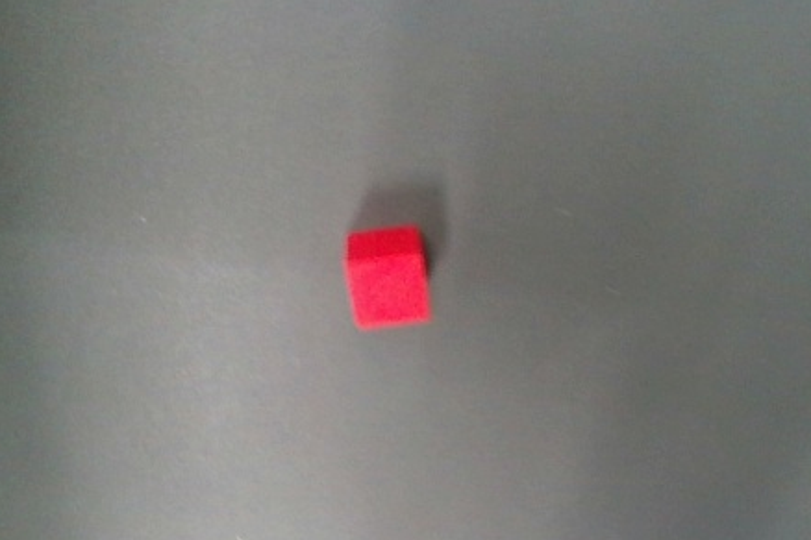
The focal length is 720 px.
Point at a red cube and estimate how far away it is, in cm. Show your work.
Position in the image: (386, 256)
Opposite edges: (381, 228), (392, 325)
Apparent size = √((392 - 381)² + (325 - 228)²) = 98 px
Physical size ≈ 4.7 cm
Distance = focal length · physical size / apparent size = 720 · 4.7 / 98 = 34.5 cm
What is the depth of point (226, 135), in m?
0.325
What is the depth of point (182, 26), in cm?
29.6
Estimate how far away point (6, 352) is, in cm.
37.9
